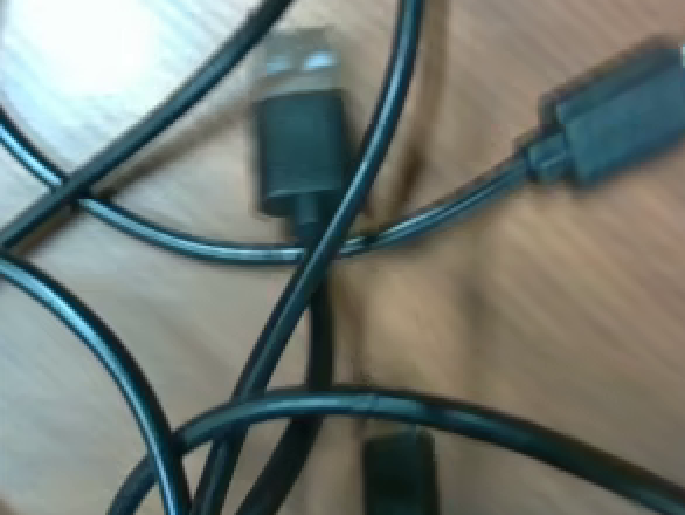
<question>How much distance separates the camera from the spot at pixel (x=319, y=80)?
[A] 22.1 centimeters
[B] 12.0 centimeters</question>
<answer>[B]</answer>
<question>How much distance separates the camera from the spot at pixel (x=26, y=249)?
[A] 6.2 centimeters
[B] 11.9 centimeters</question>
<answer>[B]</answer>
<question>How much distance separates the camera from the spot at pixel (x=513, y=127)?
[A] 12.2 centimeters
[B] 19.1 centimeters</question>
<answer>[A]</answer>
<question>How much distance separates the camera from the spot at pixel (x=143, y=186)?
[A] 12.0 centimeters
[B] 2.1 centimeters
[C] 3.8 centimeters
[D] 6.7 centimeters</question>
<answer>[A]</answer>
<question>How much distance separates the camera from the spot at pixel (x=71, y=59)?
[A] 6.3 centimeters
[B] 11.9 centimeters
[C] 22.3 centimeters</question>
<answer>[B]</answer>
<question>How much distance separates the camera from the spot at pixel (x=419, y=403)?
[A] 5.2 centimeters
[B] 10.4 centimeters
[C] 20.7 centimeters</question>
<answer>[B]</answer>
